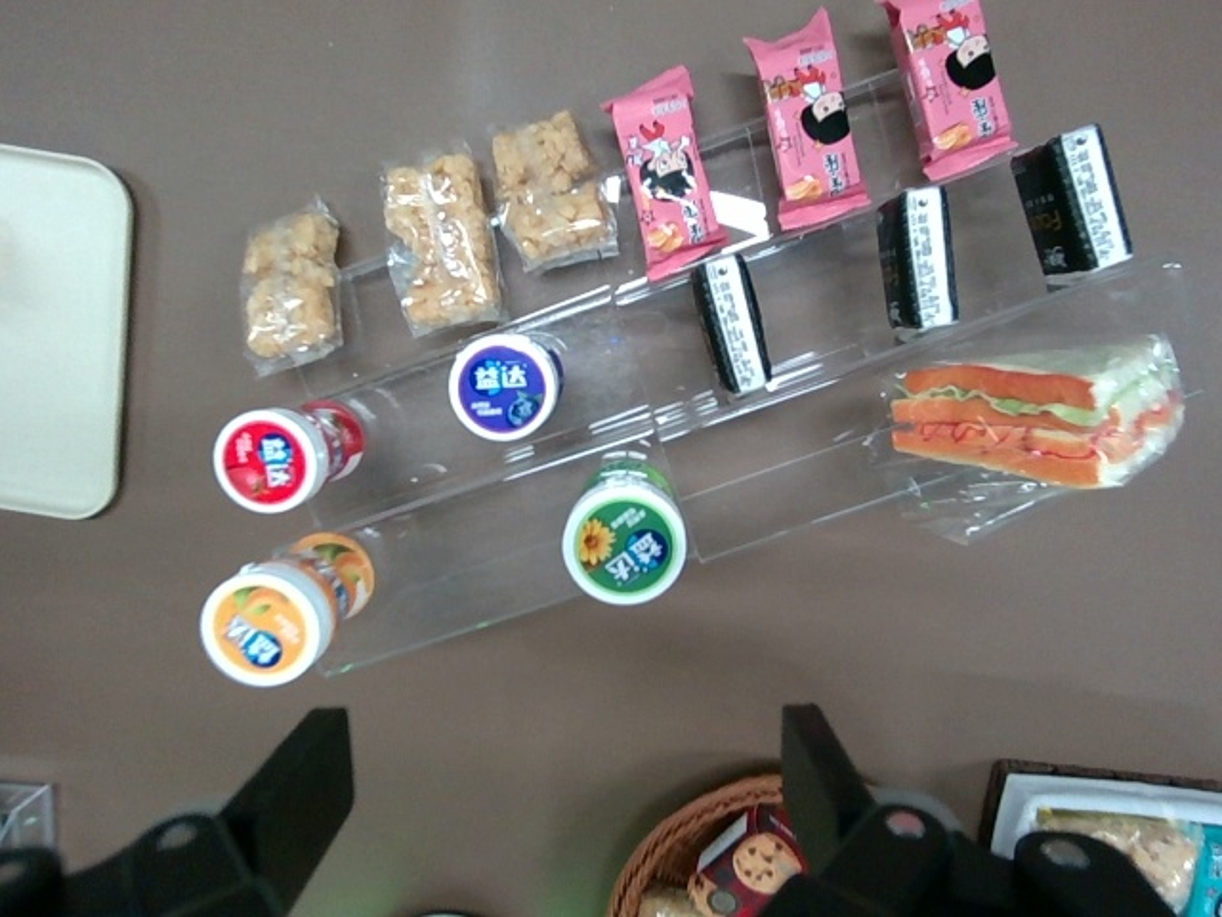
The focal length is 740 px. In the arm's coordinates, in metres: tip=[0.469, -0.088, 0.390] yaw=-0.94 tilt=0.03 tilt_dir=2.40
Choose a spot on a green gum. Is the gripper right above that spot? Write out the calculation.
Green gum: at (625, 537)
Spot straight below the gripper: (612, 527)
Error right in the image ≈ 0.006 m
Error up in the image ≈ -0.005 m
Image right, in the arm's axes = (cos(yaw), sin(yaw)) = (cos(-0.94), sin(-0.94)) = (0.590, -0.808)
Image up, in the arm's axes = (-sin(yaw), cos(yaw)) = (0.808, 0.590)
Move = error right · image right + error up · image up = 0.006 · (0.590, -0.808) + (-0.005) · (0.808, 0.590) = (-0.001, -0.008) m
Goal = tip + move = (0.469, -0.088) + (-0.001, -0.008) = (0.468, -0.096) m
Length of the move = √((-0.001)² + (-0.008)²) = 0.008 m
Lined up (within 0.02 m)? 0.008 < 0.02, so yes
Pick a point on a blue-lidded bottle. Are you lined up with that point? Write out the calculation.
Blue-lidded bottle: at (506, 386)
Spot straight below the gripper: (612, 527)
Error right in the image ≈ -0.056 m
Error up in the image ≈ 0.061 m
Image right, in the arm's axes = (cos(yaw), sin(yaw)) = (cos(-0.94), sin(-0.94)) = (0.590, -0.808)
Image up, in the arm's axes = (-sin(yaw), cos(yaw)) = (0.808, 0.590)
Move = error right · image right + error up · image up = -0.056 · (0.590, -0.808) + 0.061 · (0.808, 0.590) = (0.016, 0.081) m
Goal = tip + move = (0.469, -0.088) + (0.016, 0.081) = (0.485, -0.007) m
Length of the move = √(0.016² + 0.081²) = 0.083 m
Lined up (within 0.02 m)? 0.083 ≥ 0.02, so no
